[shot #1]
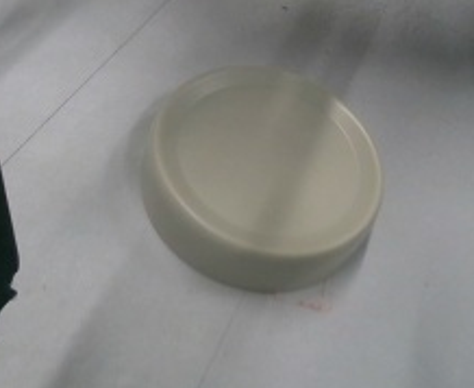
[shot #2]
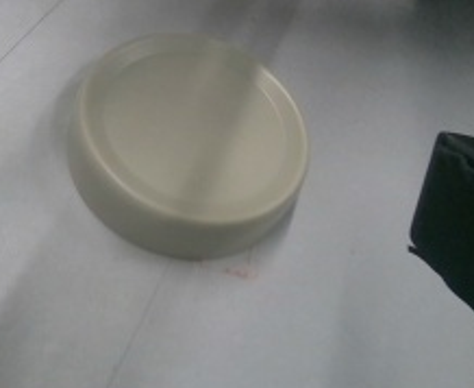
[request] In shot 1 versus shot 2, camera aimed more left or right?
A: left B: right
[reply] A: left
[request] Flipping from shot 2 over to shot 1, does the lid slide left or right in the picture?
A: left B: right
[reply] B: right
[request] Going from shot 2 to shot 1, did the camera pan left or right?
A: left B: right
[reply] A: left
